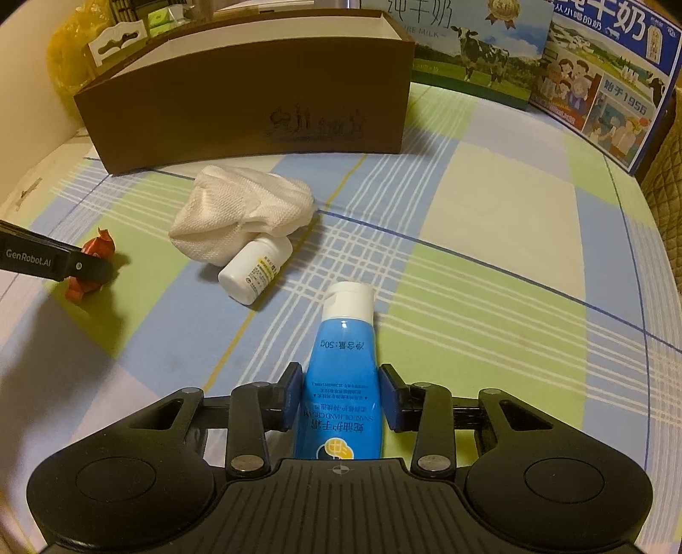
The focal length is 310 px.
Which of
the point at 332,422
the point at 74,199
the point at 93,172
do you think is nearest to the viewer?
the point at 332,422

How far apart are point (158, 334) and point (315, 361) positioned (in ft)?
0.393

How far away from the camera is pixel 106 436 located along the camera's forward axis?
54mm

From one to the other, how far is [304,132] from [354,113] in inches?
2.00

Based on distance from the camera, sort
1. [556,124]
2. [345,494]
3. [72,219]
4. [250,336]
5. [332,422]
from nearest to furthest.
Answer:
[345,494] < [332,422] < [250,336] < [72,219] < [556,124]

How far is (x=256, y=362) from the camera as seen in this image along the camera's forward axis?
178 millimetres

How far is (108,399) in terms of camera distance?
6.23 inches

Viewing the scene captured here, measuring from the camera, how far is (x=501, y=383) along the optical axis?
0.169 metres

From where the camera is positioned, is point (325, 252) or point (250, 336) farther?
point (325, 252)

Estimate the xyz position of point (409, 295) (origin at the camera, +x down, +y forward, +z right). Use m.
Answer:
(0.000, 0.205, 0.045)

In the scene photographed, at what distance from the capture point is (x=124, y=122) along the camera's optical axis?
0.238 meters

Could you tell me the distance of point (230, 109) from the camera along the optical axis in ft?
0.803

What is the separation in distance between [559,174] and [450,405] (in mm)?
353

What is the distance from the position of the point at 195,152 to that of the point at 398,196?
213 mm

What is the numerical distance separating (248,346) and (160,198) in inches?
7.54

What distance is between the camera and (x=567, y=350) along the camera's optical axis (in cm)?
17.9

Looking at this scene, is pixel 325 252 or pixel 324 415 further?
pixel 325 252

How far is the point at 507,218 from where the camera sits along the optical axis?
0.805 ft

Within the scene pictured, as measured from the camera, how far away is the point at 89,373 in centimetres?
16.7

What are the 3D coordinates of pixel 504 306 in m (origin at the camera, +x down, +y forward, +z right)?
(0.008, 0.199, 0.113)

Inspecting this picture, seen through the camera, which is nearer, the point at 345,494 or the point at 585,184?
the point at 345,494

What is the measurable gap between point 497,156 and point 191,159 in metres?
0.332

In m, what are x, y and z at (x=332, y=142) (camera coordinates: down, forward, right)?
(-0.147, 0.282, -0.008)
